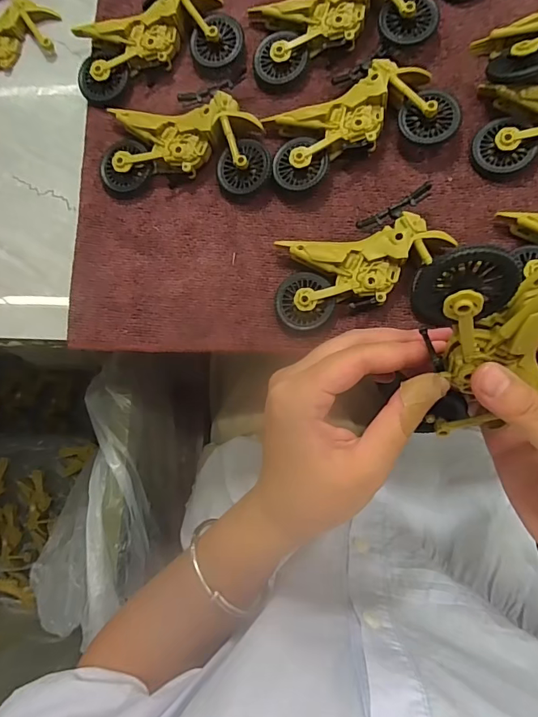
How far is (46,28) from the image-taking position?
1.086 ft

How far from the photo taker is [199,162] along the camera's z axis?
292 millimetres

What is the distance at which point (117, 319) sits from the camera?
0.983 feet

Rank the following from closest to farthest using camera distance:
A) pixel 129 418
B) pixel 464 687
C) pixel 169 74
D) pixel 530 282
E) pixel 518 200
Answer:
1. pixel 530 282
2. pixel 464 687
3. pixel 518 200
4. pixel 169 74
5. pixel 129 418

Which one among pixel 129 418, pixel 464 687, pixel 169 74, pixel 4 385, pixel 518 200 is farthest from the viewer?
pixel 4 385

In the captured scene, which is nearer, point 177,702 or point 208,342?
point 177,702

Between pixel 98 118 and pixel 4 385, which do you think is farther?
pixel 4 385

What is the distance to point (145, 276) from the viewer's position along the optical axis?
30.0 centimetres

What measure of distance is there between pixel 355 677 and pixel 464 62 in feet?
1.18

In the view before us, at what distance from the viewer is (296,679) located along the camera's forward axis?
198 millimetres

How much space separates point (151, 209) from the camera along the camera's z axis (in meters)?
0.30

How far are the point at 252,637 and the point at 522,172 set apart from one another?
0.31 meters

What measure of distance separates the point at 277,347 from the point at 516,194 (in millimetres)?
176

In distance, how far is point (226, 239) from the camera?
29.6 centimetres

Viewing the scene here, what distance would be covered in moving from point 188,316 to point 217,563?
0.15m

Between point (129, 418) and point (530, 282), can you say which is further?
point (129, 418)

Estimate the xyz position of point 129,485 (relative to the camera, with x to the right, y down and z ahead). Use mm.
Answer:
(-129, 117, 406)

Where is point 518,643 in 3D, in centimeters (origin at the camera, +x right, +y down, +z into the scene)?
(14.3, 16.3, 25.2)

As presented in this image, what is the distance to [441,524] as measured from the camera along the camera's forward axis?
14.16 inches

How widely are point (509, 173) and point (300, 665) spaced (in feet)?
0.98

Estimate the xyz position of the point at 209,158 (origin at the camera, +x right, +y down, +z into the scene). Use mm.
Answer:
(-40, -134, 296)

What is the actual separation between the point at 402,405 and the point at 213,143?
21.2 cm

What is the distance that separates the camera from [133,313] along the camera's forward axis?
298mm
